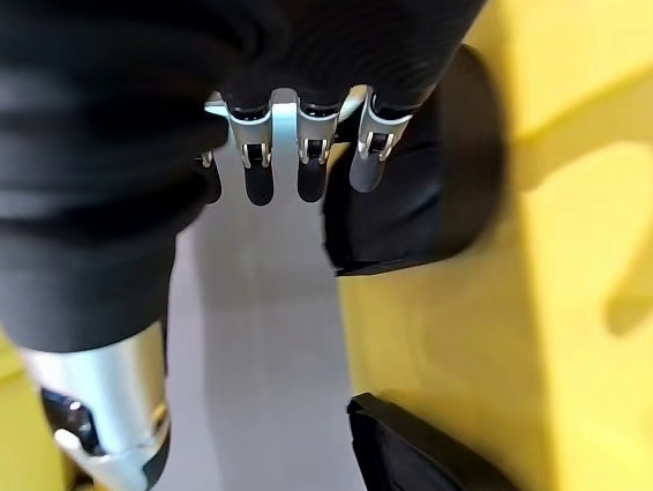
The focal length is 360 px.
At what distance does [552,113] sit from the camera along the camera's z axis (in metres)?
0.20

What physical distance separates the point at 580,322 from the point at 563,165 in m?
0.08

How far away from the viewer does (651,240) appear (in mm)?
168

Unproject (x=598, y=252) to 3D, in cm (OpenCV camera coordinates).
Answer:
(13.2, 0.4, 18.9)

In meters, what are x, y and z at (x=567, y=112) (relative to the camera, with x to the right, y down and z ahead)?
(0.119, -0.066, 0.194)

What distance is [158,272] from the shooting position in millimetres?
61

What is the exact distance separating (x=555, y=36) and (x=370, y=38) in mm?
173

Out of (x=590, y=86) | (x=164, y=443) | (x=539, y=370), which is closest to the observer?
(x=164, y=443)

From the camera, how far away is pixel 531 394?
0.24 metres

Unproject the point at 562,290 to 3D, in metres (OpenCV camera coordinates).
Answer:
(0.128, 0.025, 0.210)

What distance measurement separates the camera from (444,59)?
0.08 metres

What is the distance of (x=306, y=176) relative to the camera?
17.5 cm

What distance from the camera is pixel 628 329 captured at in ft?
0.59

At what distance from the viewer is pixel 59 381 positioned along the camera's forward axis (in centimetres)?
6.1

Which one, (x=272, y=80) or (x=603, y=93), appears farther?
(x=603, y=93)

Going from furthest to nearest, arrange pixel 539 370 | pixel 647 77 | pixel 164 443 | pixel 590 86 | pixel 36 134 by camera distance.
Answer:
pixel 539 370
pixel 590 86
pixel 647 77
pixel 164 443
pixel 36 134

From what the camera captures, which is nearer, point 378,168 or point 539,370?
point 378,168

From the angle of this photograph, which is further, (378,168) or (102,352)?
(378,168)

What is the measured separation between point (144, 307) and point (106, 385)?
0.057 feet

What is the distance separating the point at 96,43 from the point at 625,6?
20.8 cm

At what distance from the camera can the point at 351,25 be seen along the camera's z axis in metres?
0.07
